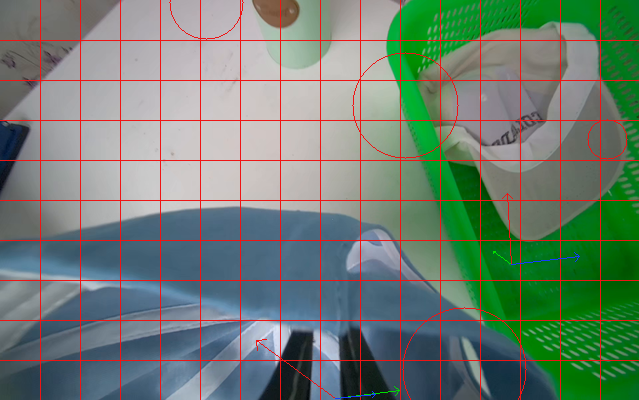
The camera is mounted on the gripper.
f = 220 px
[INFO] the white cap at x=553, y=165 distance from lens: 0.26 m.
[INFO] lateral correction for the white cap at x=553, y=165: Right.
